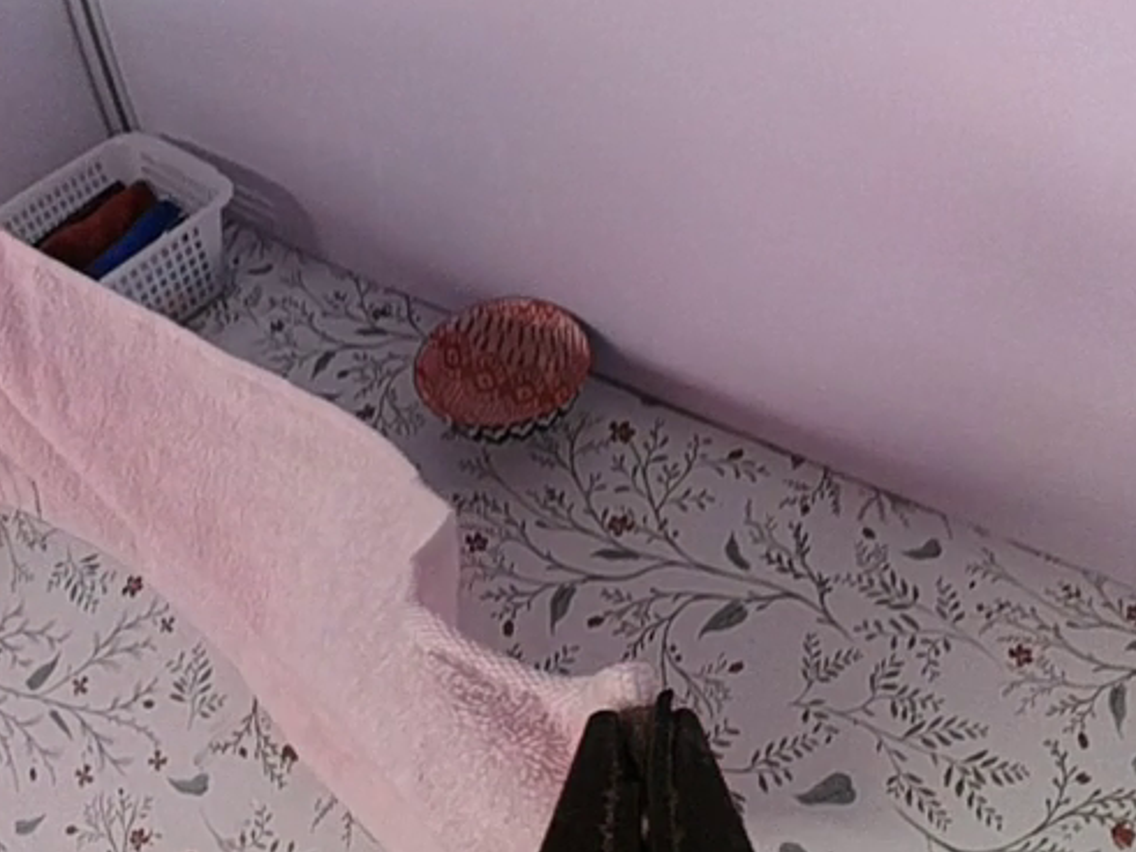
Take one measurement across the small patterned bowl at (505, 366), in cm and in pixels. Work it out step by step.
Real size: about 11.5 cm
Edges: (428, 407), (581, 330)
Size in pixels = sqrt((581 - 428)^2 + (407 - 330)^2) = 171 px
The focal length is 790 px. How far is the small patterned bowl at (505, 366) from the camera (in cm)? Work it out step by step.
Distance = focal length * real size / size in pixels = 790 * 11.5 / 171 = 53.1 cm
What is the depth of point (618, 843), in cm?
6.4
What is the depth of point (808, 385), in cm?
47.6
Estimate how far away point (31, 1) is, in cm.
59.0
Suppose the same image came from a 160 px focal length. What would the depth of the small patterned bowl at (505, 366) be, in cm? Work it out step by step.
Distance = focal length * real size / size in pixels = 160 * 11.5 / 171 = 10.8 cm
